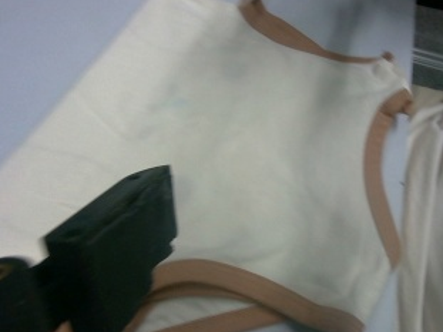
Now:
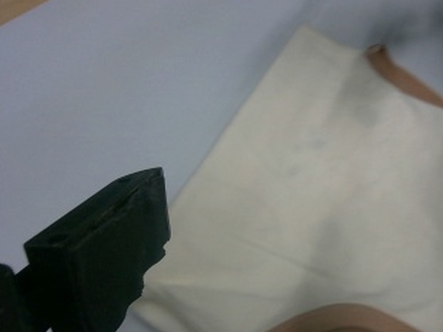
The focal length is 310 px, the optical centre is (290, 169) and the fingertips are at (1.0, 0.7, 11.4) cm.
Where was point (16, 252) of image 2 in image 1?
out of view
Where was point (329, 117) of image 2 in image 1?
[192, 73]
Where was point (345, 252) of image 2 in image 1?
[193, 209]
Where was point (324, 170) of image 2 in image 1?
[180, 128]
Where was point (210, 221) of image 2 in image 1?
[37, 193]
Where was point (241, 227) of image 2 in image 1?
[76, 195]
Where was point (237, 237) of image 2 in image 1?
[69, 206]
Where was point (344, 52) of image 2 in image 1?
[212, 5]
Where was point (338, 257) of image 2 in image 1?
[185, 214]
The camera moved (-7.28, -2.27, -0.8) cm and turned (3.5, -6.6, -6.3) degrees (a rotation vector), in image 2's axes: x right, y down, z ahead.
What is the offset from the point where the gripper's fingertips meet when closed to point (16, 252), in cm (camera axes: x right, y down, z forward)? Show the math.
Match in image 1: out of view, so can't triangulate
Estimated depth ≈ 18.0 cm
Right of the camera ≈ -16.1 cm
Down from the camera ≈ 4.9 cm
From the fingertips = (right, down, depth) − fingertips = (-16.1, 4.9, 18.0) − (1.0, 0.7, 11.4) = (-17.1, 4.2, 6.6) cm
Between the fingers? no
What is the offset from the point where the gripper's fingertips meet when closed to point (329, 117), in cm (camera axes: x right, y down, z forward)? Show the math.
Match in image 1: (192, 73)
Lens distortion: small
Corrected for the turn = (192, 73) rotated by (-3.5, 6.6, 6.3) degrees = (241, 88)
Parallax in x = 241 − 329 = -88 px
Pixels from centre = 241 − 290 = -49 px
Depth = (focal length × move right − pixels from centre × move ahead) ÷ parallax = (310 × (-7.28) − (-49) × (-0.8)) ÷ (-88) = (-2256.8 − 39.2) ÷ (-88) = -2296 ÷ (-88) = 26.1 cm
Right of the camera = (x − centre x) × depth ÷ focal length = (329 − 290) × 26.1 ÷ 310 = 3.3 cm
Down from the camera = (y − centre y) × depth ÷ focal length = (117 − 169) × 26.1 ÷ 310 = -4.4 cm
From the fingertips = (right, down, depth) − fingertips = (3.3, -4.4, 26.1) − (1.0, 0.7, 11.4) = (2.3, -5.1, 14.7) cm
Between the fingers? no
